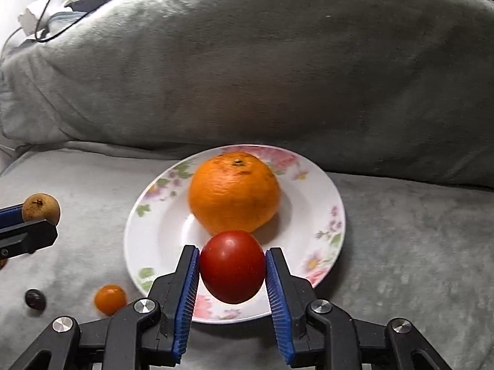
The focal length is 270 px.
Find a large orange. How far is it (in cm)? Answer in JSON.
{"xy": [233, 192], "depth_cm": 19.7}
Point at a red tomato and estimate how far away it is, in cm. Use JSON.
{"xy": [233, 266], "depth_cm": 10.8}
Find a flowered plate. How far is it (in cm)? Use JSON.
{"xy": [307, 226], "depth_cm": 21.3}
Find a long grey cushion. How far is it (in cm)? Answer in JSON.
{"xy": [363, 72], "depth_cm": 19.0}
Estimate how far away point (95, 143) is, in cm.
38.7
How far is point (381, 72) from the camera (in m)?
0.183
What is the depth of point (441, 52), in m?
0.147
